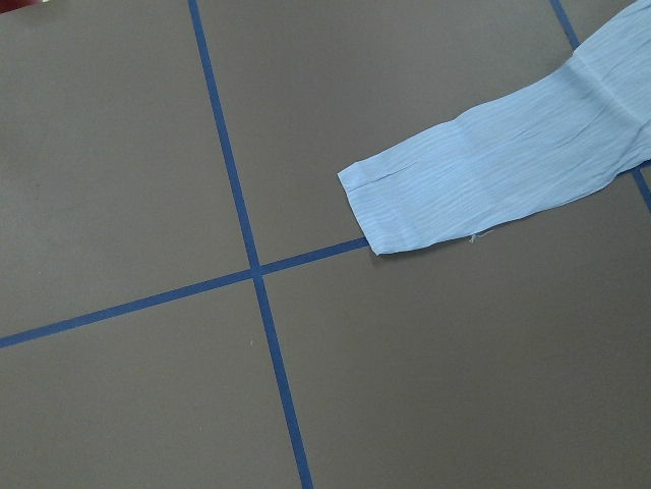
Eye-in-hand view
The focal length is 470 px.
Operator: At what distance from the camera does pixel column 493, row 225 appear?
(A) 477 millimeters
(B) 944 millimeters
Robot: A
Operator: Estimate the distance from the camera to pixel column 483, row 415.
(A) 434 millimeters
(B) 142 millimeters
(C) 248 millimeters
Robot: A
Operator: Pixel column 595, row 74 to pixel column 472, row 214, how far?
(A) 210 millimeters
(B) 446 millimeters
(C) 947 millimeters
Robot: A
Operator: What is the Euclidean distance between pixel column 246, row 122 and pixel column 145, row 396?
(A) 302 millimeters
(B) 161 millimeters
Robot: A
Operator: Please report the distance between the lens and pixel column 145, row 396.
(A) 456 millimeters
(B) 1689 millimeters
(C) 877 millimeters
(D) 3252 millimeters
Robot: A
